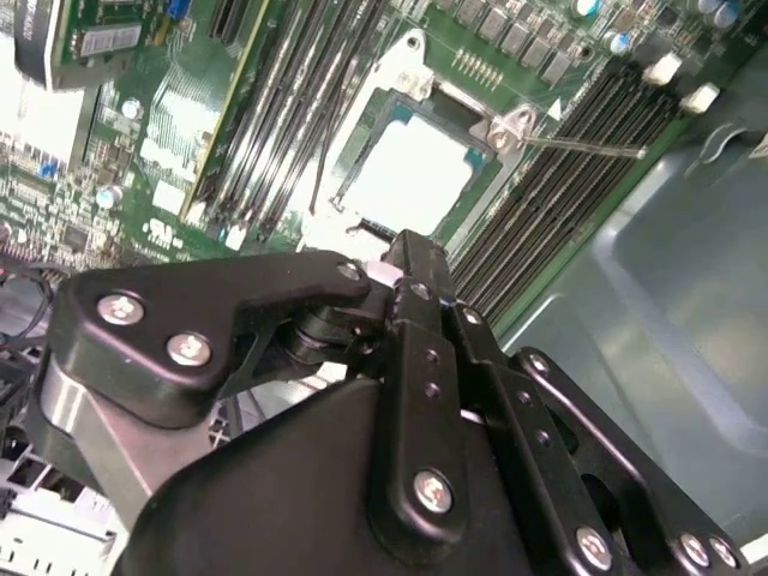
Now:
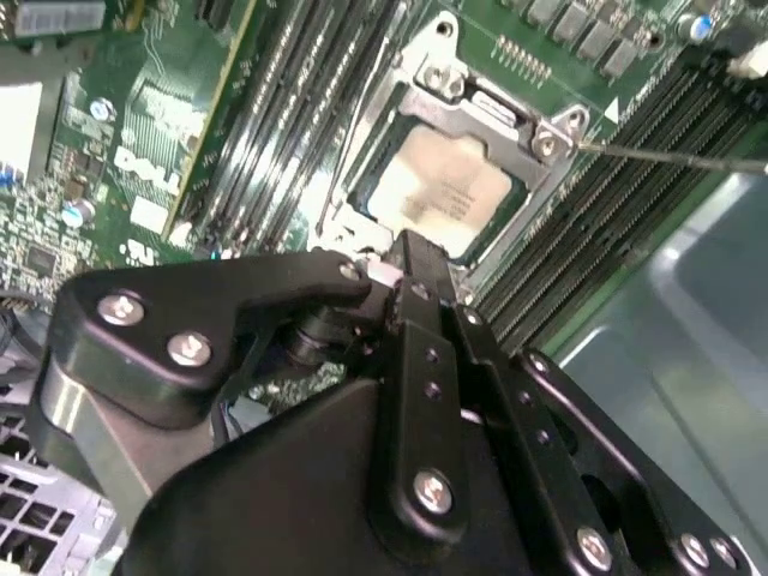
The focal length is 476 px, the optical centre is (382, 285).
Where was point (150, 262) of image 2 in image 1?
[169, 239]
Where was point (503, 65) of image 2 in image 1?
[462, 72]
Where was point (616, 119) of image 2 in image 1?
[558, 117]
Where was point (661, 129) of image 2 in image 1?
[595, 125]
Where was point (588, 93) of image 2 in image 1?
[534, 95]
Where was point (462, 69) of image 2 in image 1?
[428, 75]
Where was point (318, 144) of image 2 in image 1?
[310, 138]
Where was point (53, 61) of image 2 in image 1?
[101, 72]
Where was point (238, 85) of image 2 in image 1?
[244, 90]
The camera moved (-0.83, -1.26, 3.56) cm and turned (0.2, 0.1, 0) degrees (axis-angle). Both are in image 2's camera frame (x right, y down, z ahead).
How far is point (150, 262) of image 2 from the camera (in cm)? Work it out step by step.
Same point in image 1: (169, 239)
Lens distortion: small
Corrected for the turn = (169, 239) rotated by (-0.2, -0.1, 0) degrees = (168, 241)
Parallax in y = 241 - 262 = -21 px
Pixels from centre = 241 - 285 = -44 px
Depth = (focal length · move down - pixels from centre · move ahead) / parallax = (476 · (-1.26) - (-44) · 3.56) / (-21) = (-599.76 - (-156.64)) / (-21) = -443.12 / (-21) = 21.1 cm
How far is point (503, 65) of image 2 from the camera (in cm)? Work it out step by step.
Same point in image 1: (462, 72)
Lens distortion: small
Corrected for the turn = (462, 72) rotated by (-0.2, -0.1, 0) degrees = (461, 74)
Parallax in x = 461 - 503 = -42 px
Pixels from centre = 461 - 382 = 79 px
Depth = (focal length · move right - pixels from centre · move ahead) / parallax = (476 · (-0.83) - 79 · 3.56) / (-42) = (-395.08 - 281.24) / (-42) = -676.32 / (-42) = 16.1 cm
